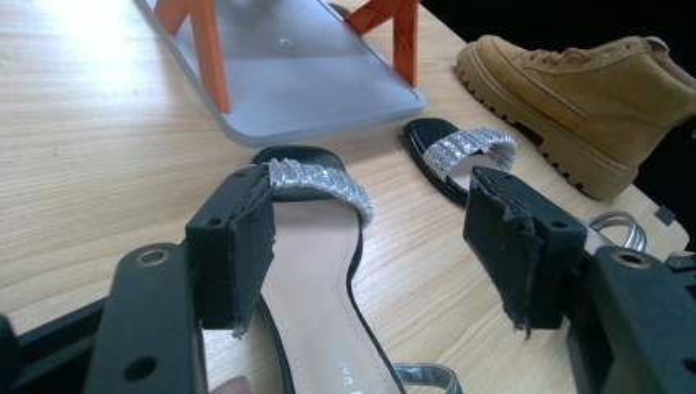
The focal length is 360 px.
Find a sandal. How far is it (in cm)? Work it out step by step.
Pixel: (448, 150)
Edge pixels: (425, 173), (481, 128)
Size in the image = sqrt((481 - 425)^2 + (173 - 128)^2) = 72 px
Real size: about 7.0 cm
Depth = focal length * real size / size in the image = 360 * 7.0 / 72 = 35.0 cm
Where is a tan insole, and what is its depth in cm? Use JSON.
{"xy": [334, 360], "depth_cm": 15.7}
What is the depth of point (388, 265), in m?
0.254
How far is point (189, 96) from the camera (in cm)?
28.9
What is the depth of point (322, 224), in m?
0.234
